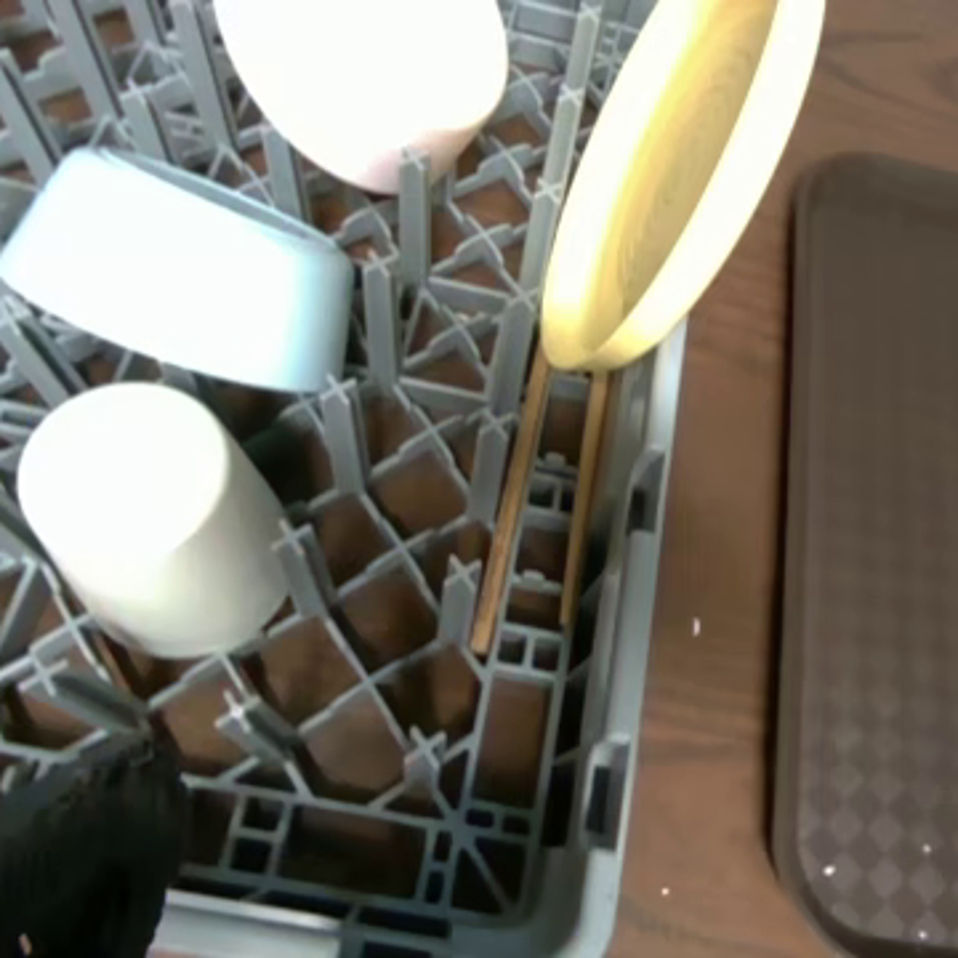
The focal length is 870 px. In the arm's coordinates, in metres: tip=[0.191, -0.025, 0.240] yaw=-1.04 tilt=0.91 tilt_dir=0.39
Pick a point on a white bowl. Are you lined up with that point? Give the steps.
White bowl: at (371, 75)
Where the gripper would land if lowered straight down: (459, 853)
Offset right in the picture ≈ -0.056 m
Offset up in the picture ≈ 0.254 m
Picture right, in the arm's axes = (cos(yaw), sin(yaw)) = (cos(-1.04), sin(-1.04)) = (0.506, -0.862)
Picture up, in the arm's axes = (-sin(yaw), cos(yaw)) = (0.862, 0.506)
Move = offset right × picture right + offset up × picture up = -0.056 × (0.506, -0.862) + 0.254 × (0.862, 0.506) = (0.191, 0.177) m
Goal = tip + move = (0.191, -0.025) + (0.191, 0.177) = (0.382, 0.152) m
Distance to move = √(0.191² + 0.177²) = 0.260 m
Lined up (within 0.02 m)? 0.260 ≥ 0.02, so no
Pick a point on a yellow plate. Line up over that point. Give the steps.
Yellow plate: at (701, 107)
Where the gripper would land if lowered straight down: (459, 853)
Offset right in the picture ≈ 0.071 m
Offset up in the picture ≈ 0.274 m
Picture right, in the arm's axes = (cos(yaw), sin(yaw)) = (cos(-1.04), sin(-1.04)) = (0.506, -0.862)
Picture up, in the arm's axes = (-sin(yaw), cos(yaw)) = (0.862, 0.506)
Move = offset right × picture right + offset up × picture up = 0.071 × (0.506, -0.862) + 0.274 × (0.862, 0.506) = (0.272, 0.077) m
Goal = tip + move = (0.191, -0.025) + (0.272, 0.077) = (0.463, 0.052) m
Distance to move = √(0.272² + 0.077²) = 0.283 m
Lined up before the move (within 0.02 m)? 0.283 ≥ 0.02, so no
